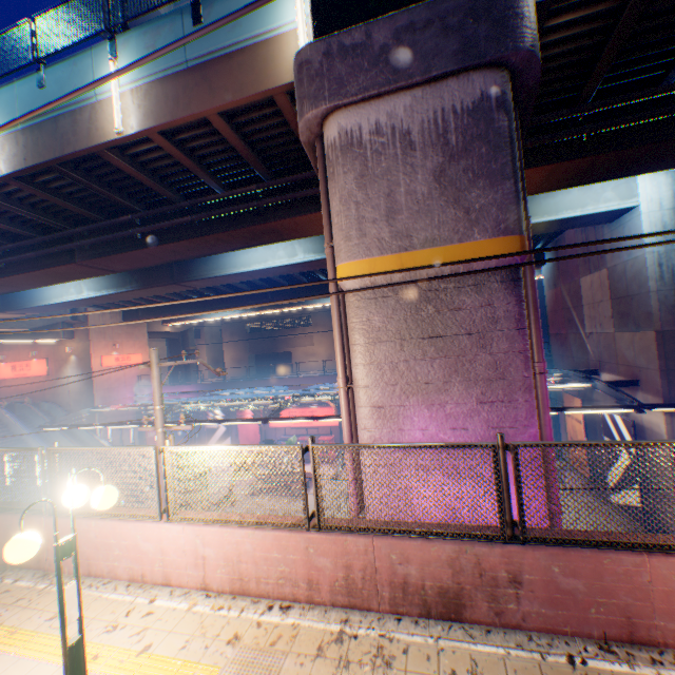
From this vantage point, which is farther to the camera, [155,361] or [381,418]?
[155,361]

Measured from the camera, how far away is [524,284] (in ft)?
20.4

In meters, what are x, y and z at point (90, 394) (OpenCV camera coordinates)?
(-22.34, 5.19, 30.48)

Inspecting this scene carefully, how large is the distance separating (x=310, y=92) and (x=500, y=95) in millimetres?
3322

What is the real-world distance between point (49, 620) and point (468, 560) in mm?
6025

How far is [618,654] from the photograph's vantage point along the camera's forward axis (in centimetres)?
362

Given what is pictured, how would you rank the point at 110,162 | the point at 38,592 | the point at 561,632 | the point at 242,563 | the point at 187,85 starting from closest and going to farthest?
the point at 561,632 < the point at 242,563 < the point at 38,592 < the point at 187,85 < the point at 110,162

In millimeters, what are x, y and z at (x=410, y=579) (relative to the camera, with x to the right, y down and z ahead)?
(943, 3115, 4344)

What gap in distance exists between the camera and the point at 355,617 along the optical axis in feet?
14.5

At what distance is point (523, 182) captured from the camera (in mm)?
6195

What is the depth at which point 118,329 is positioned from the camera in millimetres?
33156

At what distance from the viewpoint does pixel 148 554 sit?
215 inches

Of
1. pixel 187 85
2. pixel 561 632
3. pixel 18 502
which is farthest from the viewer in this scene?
pixel 187 85

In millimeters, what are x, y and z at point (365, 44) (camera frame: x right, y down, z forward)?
(496, -5196, 5992)

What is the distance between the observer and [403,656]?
3846mm

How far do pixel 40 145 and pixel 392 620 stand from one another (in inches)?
533

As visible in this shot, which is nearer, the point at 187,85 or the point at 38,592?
the point at 38,592

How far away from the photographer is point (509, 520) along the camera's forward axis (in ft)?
13.6

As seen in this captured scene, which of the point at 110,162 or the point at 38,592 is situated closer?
the point at 38,592

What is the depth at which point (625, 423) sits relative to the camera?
13.7m

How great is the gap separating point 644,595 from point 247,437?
99.0ft

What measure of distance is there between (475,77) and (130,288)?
65.9 ft

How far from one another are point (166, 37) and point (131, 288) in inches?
573
